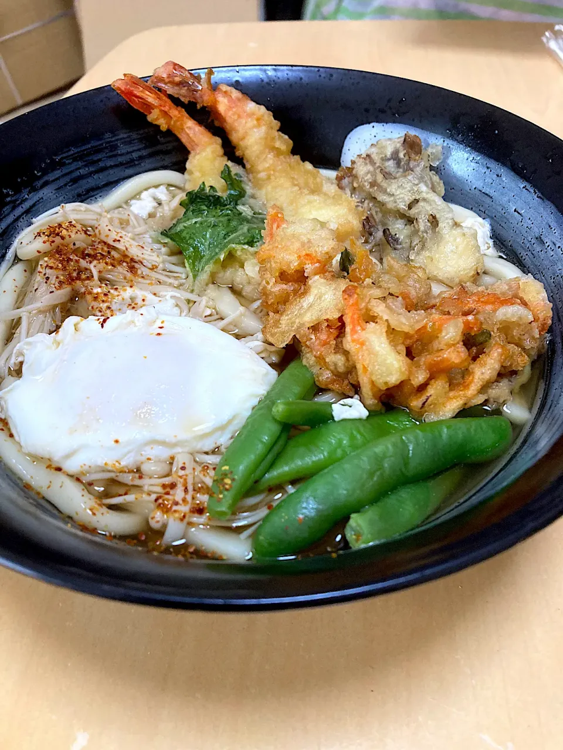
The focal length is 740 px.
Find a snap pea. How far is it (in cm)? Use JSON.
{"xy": [375, 478], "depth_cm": 19.5}
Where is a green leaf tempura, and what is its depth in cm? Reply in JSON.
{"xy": [214, 224], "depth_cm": 26.5}
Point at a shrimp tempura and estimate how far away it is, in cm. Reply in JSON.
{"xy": [265, 153], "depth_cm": 28.1}
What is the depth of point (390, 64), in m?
0.350
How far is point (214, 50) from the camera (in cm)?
36.3
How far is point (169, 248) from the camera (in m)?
0.278
